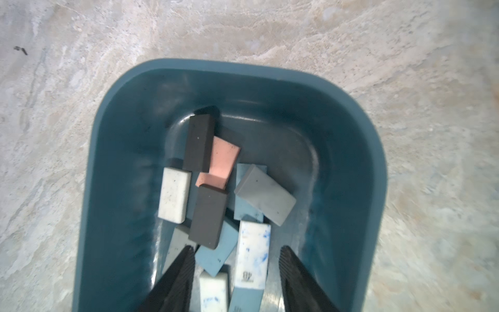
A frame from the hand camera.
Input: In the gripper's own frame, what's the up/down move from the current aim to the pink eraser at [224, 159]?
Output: 0.8 in up
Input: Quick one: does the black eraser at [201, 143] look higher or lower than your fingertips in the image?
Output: Higher
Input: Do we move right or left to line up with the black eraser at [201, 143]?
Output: Left
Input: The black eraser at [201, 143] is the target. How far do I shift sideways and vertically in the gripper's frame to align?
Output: 1.3 in left, 1.2 in up
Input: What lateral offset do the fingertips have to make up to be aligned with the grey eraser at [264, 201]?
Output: 0.7 in right
